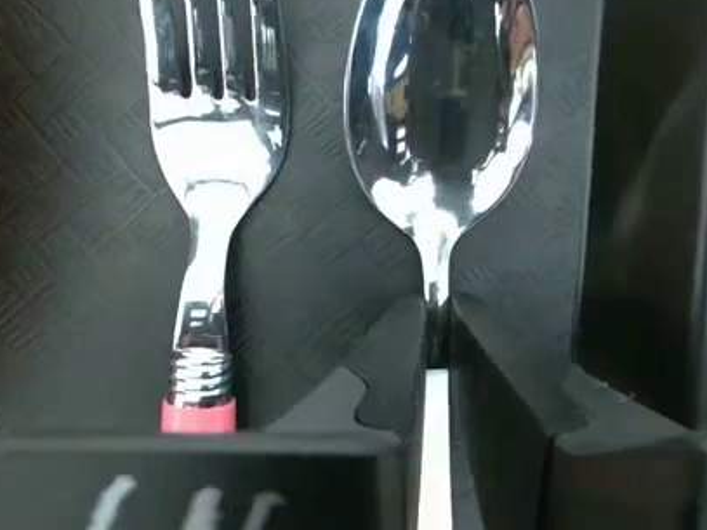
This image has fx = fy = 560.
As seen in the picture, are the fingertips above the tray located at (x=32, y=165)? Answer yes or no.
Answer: No.
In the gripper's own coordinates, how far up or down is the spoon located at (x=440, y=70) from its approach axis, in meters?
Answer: Shift 0.046m up.
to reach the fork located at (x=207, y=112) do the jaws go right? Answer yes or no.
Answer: no
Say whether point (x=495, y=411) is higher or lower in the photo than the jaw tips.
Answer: In the photo, point (x=495, y=411) appears lower than the jaw tips.
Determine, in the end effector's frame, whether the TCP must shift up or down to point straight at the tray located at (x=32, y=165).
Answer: It's up in the gripper's frame.
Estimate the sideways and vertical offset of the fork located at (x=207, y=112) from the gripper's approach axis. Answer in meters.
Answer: Move 0.043m left and 0.038m up.
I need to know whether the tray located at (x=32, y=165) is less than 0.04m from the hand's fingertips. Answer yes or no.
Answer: no
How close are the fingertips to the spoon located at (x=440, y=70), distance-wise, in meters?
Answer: About 0.046m from the spoon located at (x=440, y=70).
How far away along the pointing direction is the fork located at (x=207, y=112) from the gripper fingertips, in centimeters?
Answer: 0.9cm or so.
